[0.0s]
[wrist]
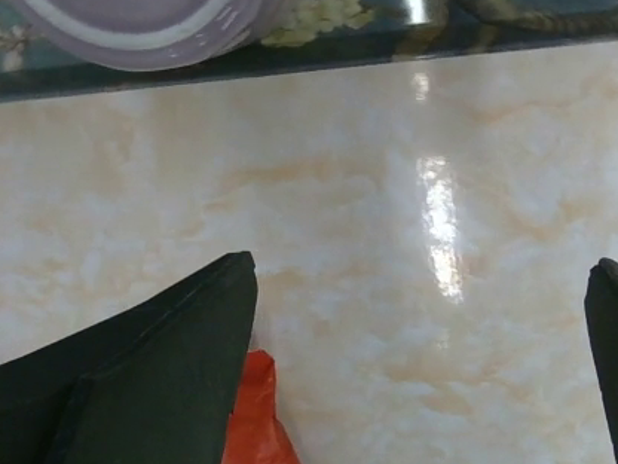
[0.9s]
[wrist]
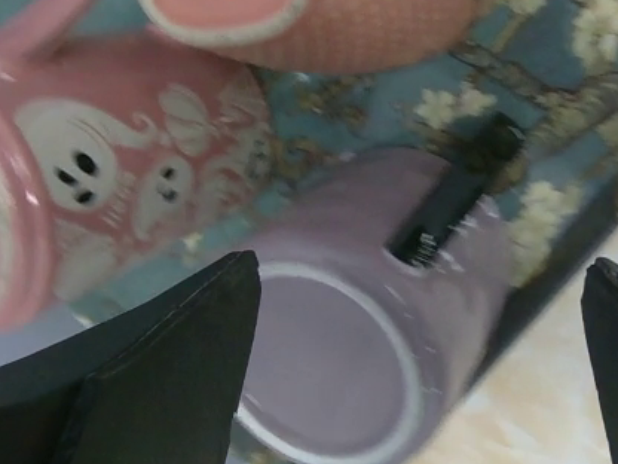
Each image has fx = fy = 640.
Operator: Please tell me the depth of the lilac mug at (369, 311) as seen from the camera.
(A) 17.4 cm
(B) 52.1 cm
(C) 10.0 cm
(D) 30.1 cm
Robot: (A) 17.4 cm
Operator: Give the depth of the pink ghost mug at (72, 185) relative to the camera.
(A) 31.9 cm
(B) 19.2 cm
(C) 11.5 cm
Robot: (B) 19.2 cm
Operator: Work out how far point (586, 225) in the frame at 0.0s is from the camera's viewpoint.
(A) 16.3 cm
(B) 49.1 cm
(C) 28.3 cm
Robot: (C) 28.3 cm
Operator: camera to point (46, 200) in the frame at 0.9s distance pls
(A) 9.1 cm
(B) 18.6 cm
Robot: (B) 18.6 cm
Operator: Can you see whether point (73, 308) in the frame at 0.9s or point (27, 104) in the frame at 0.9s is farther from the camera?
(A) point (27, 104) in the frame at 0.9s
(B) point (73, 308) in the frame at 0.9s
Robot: (B) point (73, 308) in the frame at 0.9s
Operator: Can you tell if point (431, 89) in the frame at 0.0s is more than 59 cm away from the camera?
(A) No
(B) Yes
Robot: (A) No
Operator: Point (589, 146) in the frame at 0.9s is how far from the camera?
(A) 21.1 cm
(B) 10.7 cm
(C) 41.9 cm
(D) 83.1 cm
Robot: (A) 21.1 cm
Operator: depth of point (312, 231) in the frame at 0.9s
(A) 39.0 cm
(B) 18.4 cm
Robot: (B) 18.4 cm
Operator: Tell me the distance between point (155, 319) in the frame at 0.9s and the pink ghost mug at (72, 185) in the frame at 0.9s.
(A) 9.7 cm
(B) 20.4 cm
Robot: (A) 9.7 cm
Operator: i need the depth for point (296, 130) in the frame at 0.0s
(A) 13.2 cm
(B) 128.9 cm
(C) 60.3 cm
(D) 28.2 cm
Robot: (D) 28.2 cm
